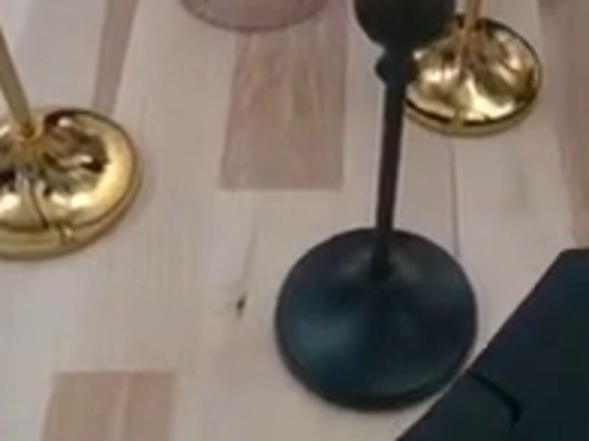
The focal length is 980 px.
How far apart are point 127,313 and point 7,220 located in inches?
2.18

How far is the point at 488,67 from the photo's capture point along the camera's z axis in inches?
15.75

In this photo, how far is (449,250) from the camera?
363mm

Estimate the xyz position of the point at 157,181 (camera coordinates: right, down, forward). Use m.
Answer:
(-0.049, -0.015, 0.388)

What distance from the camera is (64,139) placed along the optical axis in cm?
38.0

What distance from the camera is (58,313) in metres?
0.357

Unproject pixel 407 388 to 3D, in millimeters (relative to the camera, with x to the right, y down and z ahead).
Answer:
(38, 54, 324)

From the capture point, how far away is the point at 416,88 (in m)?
0.399

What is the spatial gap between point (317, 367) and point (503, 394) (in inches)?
10.26

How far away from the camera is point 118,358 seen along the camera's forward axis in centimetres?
34.6

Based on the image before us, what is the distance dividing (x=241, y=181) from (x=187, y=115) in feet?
0.134

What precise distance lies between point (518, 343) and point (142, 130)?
0.336m

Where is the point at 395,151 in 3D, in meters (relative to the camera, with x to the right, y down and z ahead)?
(0.028, -0.019, 0.269)

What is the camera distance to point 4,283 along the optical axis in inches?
14.34

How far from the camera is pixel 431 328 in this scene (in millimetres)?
332

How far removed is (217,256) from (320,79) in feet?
0.309

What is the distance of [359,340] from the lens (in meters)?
0.329
